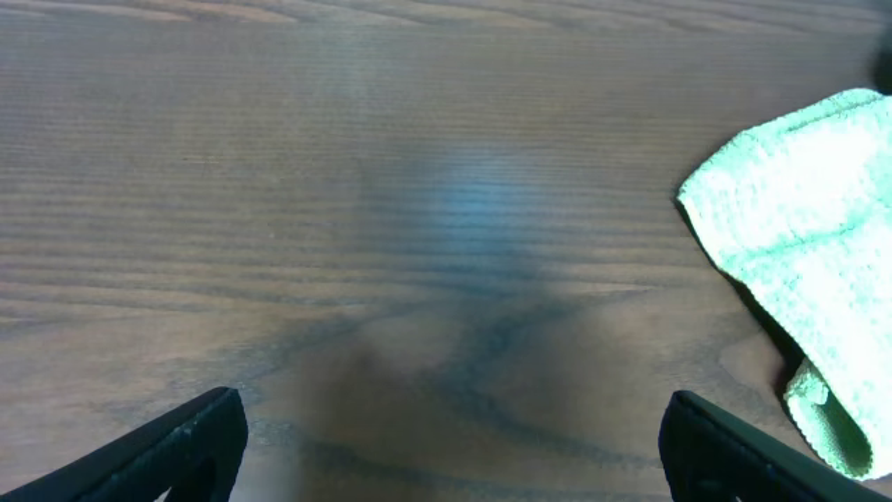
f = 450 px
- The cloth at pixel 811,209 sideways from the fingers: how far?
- right: 0.188 metres
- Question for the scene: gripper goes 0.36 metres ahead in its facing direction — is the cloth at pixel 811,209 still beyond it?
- no
